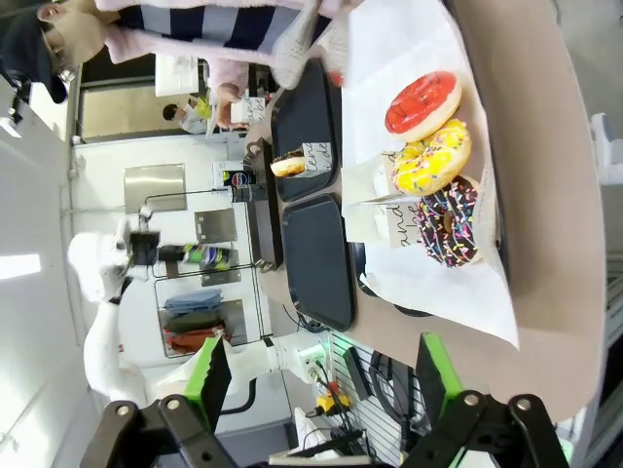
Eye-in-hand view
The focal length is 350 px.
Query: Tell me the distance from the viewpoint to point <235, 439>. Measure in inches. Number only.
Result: 91.6
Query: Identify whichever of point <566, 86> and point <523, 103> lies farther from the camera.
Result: point <523, 103>
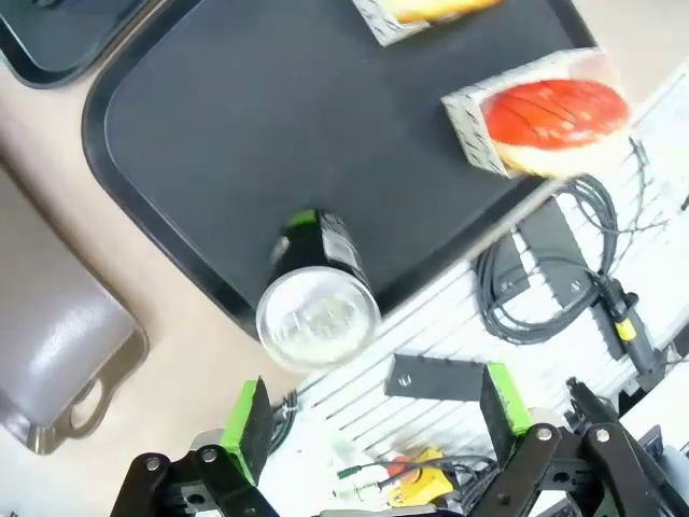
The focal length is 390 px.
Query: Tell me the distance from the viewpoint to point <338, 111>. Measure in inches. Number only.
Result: 9.4
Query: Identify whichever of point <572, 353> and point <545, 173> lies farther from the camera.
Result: point <572, 353>
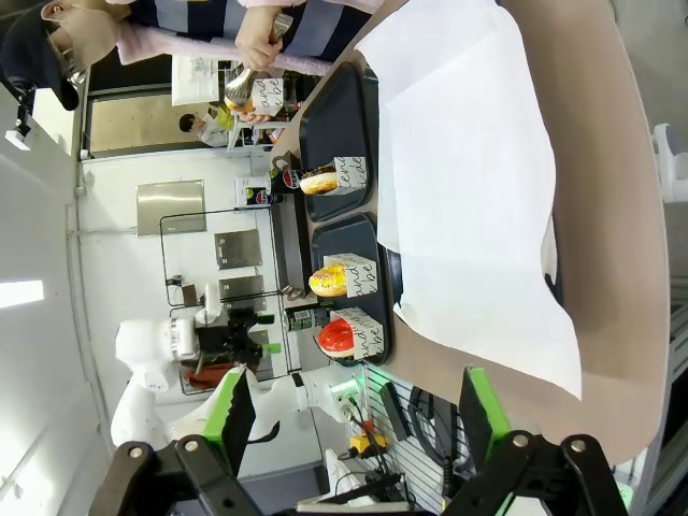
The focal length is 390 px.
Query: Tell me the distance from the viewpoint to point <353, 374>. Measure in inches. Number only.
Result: 45.1
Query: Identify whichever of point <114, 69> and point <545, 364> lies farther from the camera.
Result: point <114, 69>
